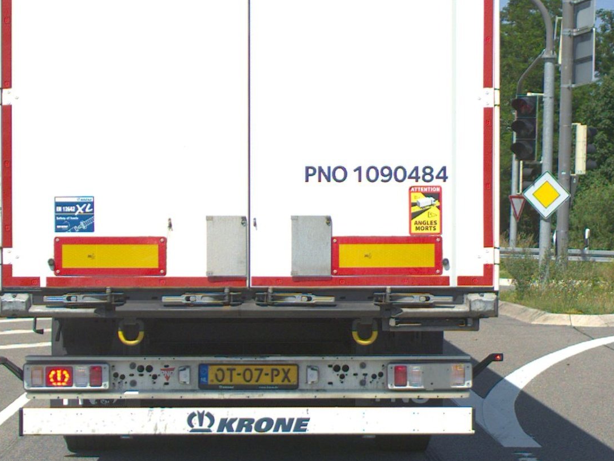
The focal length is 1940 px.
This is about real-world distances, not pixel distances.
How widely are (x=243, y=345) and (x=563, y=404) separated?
4987 mm

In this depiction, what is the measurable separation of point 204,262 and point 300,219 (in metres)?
0.56

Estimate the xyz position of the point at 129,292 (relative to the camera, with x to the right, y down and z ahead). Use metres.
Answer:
(-0.89, 0.31, 9.75)

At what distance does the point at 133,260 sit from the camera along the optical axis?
32.1 feet

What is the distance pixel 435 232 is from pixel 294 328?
72.7 inches

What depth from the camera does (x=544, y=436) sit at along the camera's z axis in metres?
13.8

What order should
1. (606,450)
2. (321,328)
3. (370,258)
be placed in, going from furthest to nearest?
(606,450) > (321,328) > (370,258)

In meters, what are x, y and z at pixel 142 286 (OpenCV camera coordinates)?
(-0.83, 0.28, 9.76)

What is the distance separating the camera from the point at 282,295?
993 centimetres

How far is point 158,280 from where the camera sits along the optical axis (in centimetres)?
982

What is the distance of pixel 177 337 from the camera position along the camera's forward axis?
38.5 feet

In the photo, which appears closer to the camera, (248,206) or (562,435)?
(248,206)

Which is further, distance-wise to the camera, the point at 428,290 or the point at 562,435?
the point at 562,435

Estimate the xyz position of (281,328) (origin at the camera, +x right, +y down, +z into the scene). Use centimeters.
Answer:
(-15, 59, 1178)

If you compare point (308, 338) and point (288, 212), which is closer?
point (288, 212)

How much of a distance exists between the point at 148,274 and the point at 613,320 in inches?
706

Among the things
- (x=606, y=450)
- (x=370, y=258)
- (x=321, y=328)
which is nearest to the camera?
(x=370, y=258)

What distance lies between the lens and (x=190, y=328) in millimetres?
11746

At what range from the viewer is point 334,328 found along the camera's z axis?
1175cm

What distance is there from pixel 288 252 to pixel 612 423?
526cm

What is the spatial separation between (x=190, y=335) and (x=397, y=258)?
233 centimetres

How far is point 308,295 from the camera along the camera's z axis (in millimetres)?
9939

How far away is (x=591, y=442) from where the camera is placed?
13.5 meters
